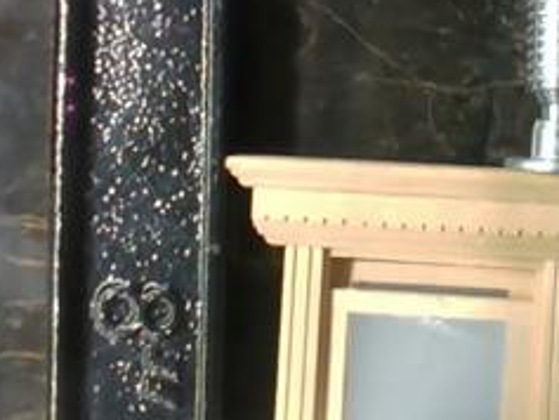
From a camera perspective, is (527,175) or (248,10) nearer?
(527,175)

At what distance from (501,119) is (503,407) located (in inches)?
2.85

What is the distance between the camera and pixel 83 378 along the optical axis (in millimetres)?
277

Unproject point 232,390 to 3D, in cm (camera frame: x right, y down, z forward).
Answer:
(-1.2, 4.6, 27.7)

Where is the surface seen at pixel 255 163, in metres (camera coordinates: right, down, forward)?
(-0.005, -0.011, 0.253)

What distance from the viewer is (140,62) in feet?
0.877

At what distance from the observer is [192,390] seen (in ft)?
0.882

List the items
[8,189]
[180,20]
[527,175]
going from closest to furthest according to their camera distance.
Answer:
[527,175]
[180,20]
[8,189]

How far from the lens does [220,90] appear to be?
26.2cm

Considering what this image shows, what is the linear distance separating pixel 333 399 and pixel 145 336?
4.9 centimetres

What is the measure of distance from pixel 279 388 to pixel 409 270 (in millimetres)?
43

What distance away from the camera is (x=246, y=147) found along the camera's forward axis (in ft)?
0.902

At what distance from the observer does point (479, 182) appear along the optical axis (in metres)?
0.244

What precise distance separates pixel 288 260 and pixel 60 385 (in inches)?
2.56

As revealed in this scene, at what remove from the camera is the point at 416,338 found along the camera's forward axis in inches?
10.47

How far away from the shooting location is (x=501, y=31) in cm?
26.2

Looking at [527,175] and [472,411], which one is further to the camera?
[472,411]

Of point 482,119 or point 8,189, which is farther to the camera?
point 8,189

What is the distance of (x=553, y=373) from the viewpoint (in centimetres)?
25.5

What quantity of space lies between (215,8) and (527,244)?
94 millimetres

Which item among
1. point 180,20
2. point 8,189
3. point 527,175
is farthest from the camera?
point 8,189

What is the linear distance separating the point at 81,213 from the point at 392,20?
3.58 inches

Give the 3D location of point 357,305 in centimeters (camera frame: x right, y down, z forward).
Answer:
(1.9, 2.4, 26.7)
